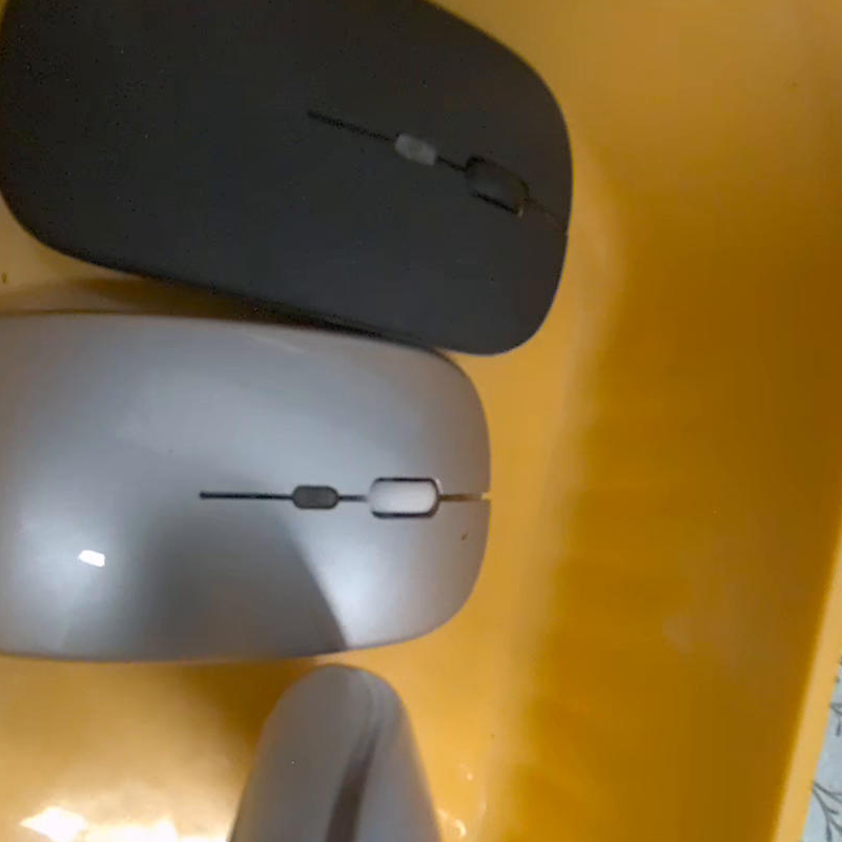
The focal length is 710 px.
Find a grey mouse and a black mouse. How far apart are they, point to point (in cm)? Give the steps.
Grey mouse: pixel (164, 488), depth ≈ 11.6 cm
Black mouse: pixel (262, 132), depth ≈ 11.9 cm
Offset in the image plane ≈ 5.8 cm
Depth offset = 11.9 - 11.6 = 0.3 cm
Distance = sqrt(offset in the image plane^2 + depth offset^2) = sqrt(5.8^2 + 0.3^2) = 5.8 cm
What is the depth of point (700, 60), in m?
0.121
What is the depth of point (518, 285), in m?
0.138
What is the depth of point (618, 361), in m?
0.156
